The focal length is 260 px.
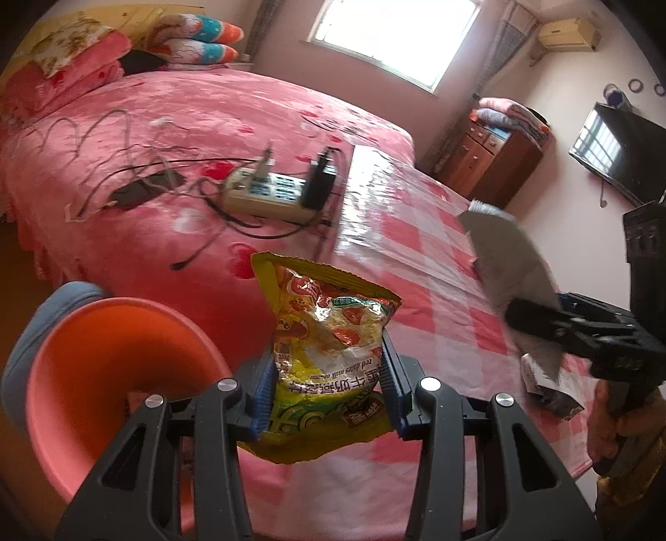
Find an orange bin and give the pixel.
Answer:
[104, 375]

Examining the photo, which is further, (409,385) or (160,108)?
(160,108)

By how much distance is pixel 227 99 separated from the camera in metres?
0.737

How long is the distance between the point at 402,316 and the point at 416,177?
37.1 centimetres

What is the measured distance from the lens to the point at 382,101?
213.5 cm

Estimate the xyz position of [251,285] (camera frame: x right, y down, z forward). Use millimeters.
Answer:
(-85, 16, 271)

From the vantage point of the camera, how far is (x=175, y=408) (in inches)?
2.65

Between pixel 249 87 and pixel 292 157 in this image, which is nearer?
pixel 292 157

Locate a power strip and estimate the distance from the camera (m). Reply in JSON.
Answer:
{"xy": [267, 192], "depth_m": 0.378}

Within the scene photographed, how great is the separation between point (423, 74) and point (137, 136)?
8.654 ft

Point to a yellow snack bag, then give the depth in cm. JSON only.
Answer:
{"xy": [329, 333], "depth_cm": 10.5}

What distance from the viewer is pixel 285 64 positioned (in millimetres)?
2027

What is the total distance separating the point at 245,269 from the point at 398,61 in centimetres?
277.6

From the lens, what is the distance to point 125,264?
0.251 meters

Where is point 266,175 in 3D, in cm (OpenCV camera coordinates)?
(-10.6, -16.0, 39.8)

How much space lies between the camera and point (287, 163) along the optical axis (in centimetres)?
52.0

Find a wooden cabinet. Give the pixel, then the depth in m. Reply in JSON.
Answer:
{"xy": [487, 158], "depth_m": 1.368}

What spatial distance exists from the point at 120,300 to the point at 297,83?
2.836m

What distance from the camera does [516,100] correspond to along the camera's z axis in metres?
1.552

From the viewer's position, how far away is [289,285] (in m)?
0.120
